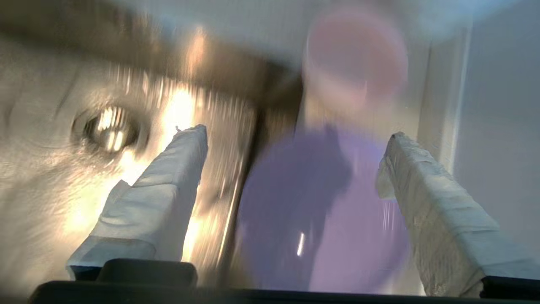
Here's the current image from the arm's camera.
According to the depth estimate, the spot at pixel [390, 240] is 315 mm from the camera.
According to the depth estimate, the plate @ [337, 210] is 309 mm from the camera.
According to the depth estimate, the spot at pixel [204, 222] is 489 mm from the camera.
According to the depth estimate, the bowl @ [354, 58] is 327 mm from the camera.
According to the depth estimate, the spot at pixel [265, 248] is 279 mm from the camera.
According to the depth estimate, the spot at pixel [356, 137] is 306 mm from the camera.
